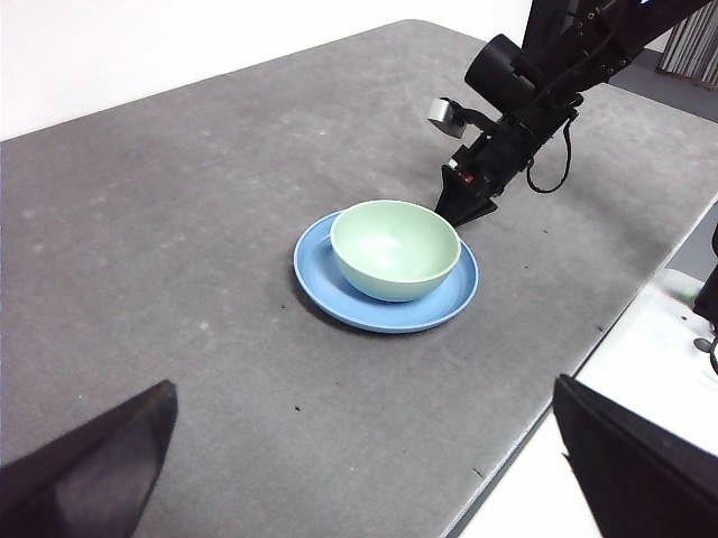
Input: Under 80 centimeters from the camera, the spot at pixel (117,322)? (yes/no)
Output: Yes
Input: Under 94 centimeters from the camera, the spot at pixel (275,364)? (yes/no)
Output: Yes
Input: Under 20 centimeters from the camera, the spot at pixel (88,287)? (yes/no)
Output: No
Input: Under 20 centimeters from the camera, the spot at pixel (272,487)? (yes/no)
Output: No
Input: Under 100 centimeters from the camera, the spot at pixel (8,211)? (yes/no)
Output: Yes
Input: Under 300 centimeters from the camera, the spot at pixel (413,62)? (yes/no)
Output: Yes
